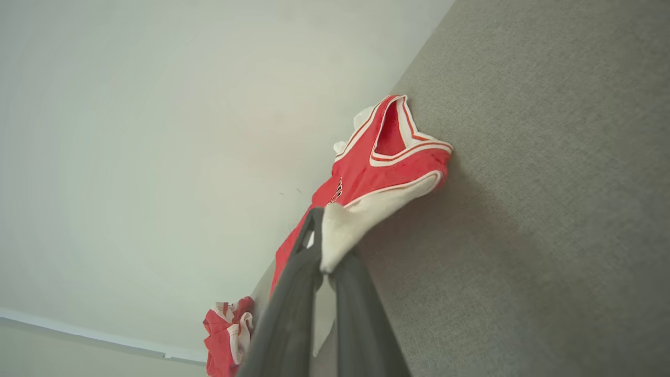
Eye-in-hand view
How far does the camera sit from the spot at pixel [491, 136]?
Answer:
I'd estimate 19.9cm.
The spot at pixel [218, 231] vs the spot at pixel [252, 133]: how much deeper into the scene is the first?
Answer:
I'd say 16.1cm.
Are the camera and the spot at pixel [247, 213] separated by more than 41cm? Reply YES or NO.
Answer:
YES
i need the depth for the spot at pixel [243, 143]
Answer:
Around 61.3cm.
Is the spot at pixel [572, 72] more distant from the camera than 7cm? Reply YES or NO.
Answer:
YES
